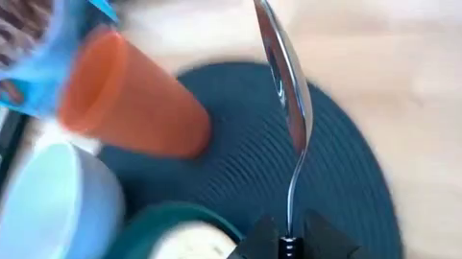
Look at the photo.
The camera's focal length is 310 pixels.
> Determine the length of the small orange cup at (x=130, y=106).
Around 4.6 inches.
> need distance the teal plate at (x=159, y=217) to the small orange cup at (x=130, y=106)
Around 3.6 inches.
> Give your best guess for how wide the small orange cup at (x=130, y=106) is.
Around 2.7 inches.
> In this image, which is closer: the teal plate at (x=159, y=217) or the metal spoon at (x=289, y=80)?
The metal spoon.
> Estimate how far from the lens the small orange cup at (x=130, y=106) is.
Around 8.5 inches.
